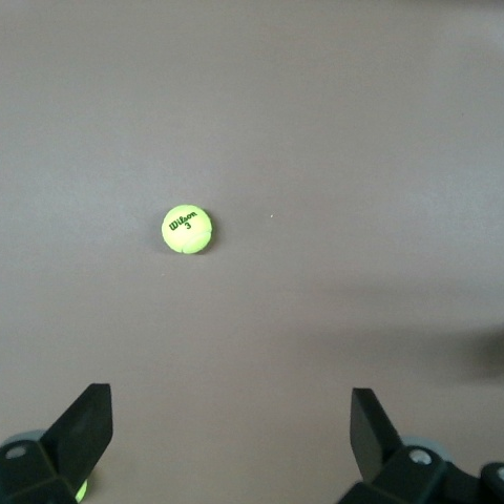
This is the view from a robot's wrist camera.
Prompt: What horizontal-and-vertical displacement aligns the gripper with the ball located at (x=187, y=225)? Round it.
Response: 8 centimetres to the left, then 7 centimetres up

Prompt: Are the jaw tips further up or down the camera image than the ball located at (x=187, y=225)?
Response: down

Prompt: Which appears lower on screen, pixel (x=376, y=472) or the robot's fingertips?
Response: pixel (x=376, y=472)

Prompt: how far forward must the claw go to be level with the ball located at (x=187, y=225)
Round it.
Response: 39 centimetres

